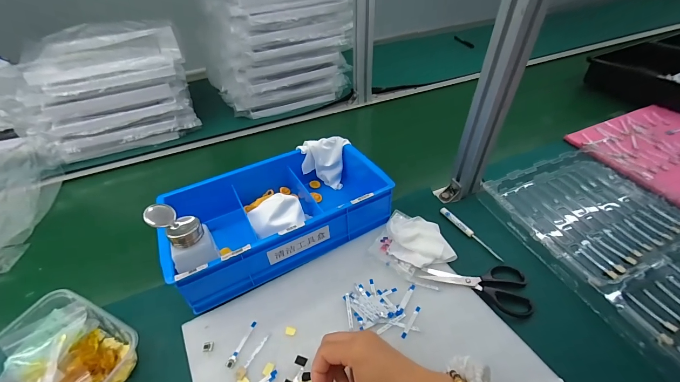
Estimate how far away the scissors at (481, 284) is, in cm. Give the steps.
Opposite edges: (422, 267), (532, 314)
True span parallel to the image plane ~ 17.4 cm
Apparent span = sqrt((532 - 422)**2 + (314 - 267)**2) = 120 px
Focal length ~ 300 px
Depth = focal length * true span / apparent span = 300 * 17.4 / 120 = 43.5 cm
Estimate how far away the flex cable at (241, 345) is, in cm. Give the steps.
Opposite edges: (254, 320), (228, 368)
True span parallel to the image plane ~ 7.0 cm
Apparent span = sqrt((254 - 228)**2 + (368 - 320)**2) = 55 px
Depth = focal length * true span / apparent span = 300 * 7.0 / 55 = 38.2 cm
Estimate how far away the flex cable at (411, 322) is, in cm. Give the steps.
Opposite edges: (419, 306), (402, 338)
True span parallel to the image plane ~ 4.9 cm
Apparent span = sqrt((419 - 402)**2 + (338 - 306)**2) = 36 px
Depth = focal length * true span / apparent span = 300 * 4.9 / 36 = 40.8 cm
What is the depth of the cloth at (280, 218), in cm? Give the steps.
Opposite edges: (250, 224), (301, 205)
True span parallel to the image plane ~ 9.2 cm
Apparent span = sqrt((301 - 250)**2 + (224 - 205)**2) = 54 px
Depth = focal length * true span / apparent span = 300 * 9.2 / 54 = 51.1 cm
